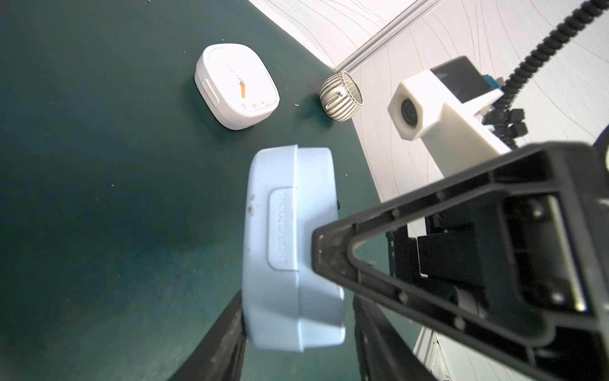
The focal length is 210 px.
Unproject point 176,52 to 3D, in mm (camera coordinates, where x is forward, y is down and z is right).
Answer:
(249, -145, -146)

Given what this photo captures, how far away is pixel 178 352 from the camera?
15.9 centimetres

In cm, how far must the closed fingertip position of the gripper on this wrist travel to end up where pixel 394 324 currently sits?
42.3

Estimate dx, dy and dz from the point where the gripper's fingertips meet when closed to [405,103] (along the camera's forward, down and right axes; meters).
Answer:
(0.039, -0.099, 0.065)

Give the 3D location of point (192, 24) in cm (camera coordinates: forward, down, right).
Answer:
(28.4, -20.0, -14.6)

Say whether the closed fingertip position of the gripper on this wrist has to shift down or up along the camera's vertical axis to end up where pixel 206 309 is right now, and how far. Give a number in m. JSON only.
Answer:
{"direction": "down", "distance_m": 0.050}

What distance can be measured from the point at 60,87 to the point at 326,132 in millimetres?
402

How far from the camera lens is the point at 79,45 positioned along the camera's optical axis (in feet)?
0.58

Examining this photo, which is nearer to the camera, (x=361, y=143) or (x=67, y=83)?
(x=67, y=83)

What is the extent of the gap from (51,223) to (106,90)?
10.9cm

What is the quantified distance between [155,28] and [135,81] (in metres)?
0.08

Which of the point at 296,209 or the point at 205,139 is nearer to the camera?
the point at 296,209

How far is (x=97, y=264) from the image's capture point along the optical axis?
14.2 cm

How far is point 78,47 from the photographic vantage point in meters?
0.18

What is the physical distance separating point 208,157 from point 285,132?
0.515ft

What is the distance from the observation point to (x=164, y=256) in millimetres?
172

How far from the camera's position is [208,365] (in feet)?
0.20

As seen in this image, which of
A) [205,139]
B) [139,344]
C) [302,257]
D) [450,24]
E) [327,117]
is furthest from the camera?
[450,24]

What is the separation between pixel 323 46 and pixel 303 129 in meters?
0.33

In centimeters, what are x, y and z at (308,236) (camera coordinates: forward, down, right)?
(8.1, 1.9, 0.2)

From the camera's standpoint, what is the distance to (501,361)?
5.7 cm

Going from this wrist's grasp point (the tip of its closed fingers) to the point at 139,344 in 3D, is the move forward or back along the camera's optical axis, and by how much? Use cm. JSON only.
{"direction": "forward", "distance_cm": 5.0}

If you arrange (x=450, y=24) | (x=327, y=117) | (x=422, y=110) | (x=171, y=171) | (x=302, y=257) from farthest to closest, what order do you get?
(x=450, y=24)
(x=327, y=117)
(x=171, y=171)
(x=422, y=110)
(x=302, y=257)

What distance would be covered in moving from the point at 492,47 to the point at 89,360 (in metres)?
0.79

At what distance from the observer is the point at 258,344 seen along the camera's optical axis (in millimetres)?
82

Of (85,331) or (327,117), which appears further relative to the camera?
(327,117)

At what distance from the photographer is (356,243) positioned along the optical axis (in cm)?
7.4
